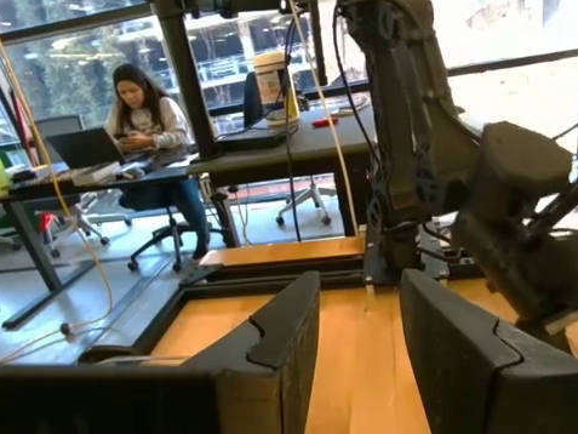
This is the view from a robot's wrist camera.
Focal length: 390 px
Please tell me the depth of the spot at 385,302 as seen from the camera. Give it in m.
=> Around 0.544 m.
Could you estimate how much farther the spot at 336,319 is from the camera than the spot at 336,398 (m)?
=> Around 0.117 m.
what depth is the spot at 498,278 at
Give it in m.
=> Around 0.326 m.
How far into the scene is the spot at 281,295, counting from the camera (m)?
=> Around 0.089 m.
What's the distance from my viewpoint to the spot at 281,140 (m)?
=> Around 0.935 m.
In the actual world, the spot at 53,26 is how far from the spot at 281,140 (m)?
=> Around 2.660 m.
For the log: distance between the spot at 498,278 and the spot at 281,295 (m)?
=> Around 0.303 m.
